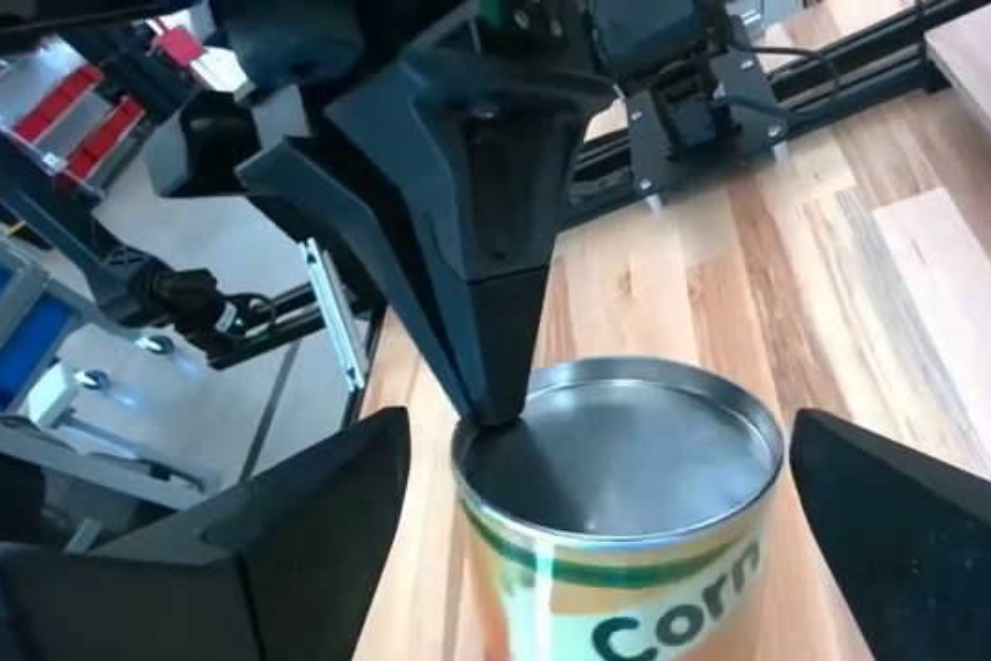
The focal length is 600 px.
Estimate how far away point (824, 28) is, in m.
0.53
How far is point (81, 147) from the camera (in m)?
3.58
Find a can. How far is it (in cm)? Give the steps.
Location: (615, 489)
Edges: (463, 508), (768, 508)
Apparent size = 768 - 463 = 305 px
True size ~ 5.6 cm
Distance = focal length * true size / apparent size = 600 * 5.6 / 305 = 11.0 cm
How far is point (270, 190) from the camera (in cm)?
13.6
